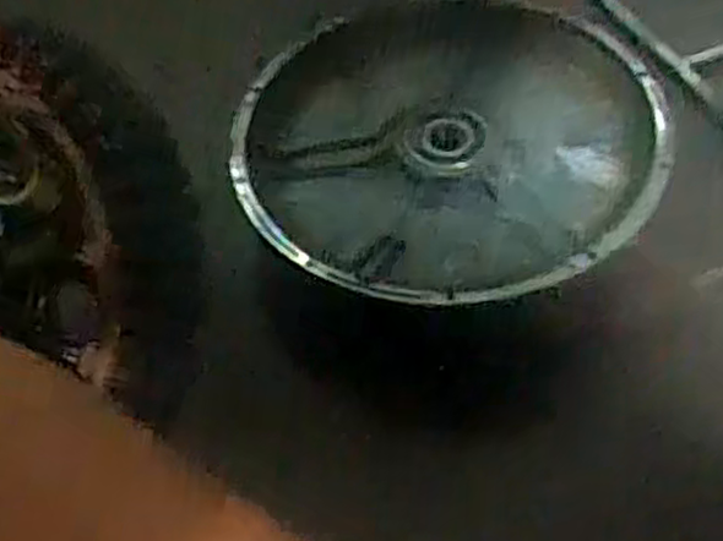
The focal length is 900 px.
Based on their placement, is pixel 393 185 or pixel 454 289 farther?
pixel 393 185

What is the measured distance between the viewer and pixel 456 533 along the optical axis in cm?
44.1

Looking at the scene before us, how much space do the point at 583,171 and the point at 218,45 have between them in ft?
0.97

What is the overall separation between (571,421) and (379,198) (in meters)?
0.15

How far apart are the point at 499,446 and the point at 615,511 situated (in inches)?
2.40

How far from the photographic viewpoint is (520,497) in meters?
0.43

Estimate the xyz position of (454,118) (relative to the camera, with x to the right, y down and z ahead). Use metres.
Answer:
(0.050, -0.082, 0.484)

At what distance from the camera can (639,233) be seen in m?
0.41

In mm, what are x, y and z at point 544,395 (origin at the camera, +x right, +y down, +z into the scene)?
(85, 58, 418)

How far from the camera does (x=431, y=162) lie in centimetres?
47.8

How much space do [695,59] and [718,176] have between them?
0.10 meters

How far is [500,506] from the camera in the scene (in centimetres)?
43.3

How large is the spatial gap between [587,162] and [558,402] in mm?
126

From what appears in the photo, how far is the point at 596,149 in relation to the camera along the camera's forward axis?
461mm

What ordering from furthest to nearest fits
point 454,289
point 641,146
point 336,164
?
point 336,164 → point 641,146 → point 454,289

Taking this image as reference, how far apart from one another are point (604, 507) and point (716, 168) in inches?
7.19

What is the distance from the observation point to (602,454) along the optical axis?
418 mm

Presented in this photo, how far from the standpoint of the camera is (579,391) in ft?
1.36

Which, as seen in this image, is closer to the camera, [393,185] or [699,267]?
[699,267]

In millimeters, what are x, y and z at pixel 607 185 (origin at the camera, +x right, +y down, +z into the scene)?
(121, -42, 442)

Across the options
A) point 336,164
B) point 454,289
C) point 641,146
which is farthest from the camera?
point 336,164

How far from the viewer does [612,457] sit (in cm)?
41.7

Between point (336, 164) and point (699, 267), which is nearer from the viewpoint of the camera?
point (699, 267)
